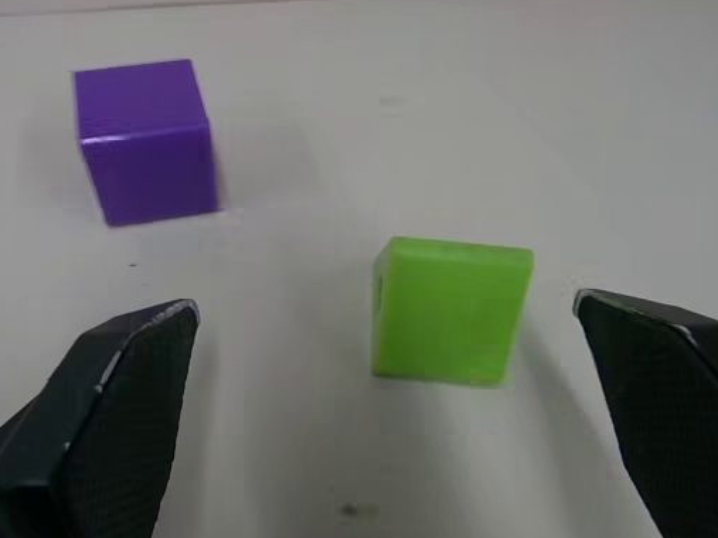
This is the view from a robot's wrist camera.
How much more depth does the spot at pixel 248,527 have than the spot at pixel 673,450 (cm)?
2.4 centimeters.
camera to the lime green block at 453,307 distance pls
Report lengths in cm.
11.2 centimeters.
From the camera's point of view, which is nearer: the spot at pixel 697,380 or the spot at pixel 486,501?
The spot at pixel 697,380.
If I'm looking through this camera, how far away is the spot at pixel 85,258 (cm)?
13.9 centimeters.
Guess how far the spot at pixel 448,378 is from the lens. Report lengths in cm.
12.1 centimeters.
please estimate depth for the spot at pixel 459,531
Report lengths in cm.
10.3 centimeters.
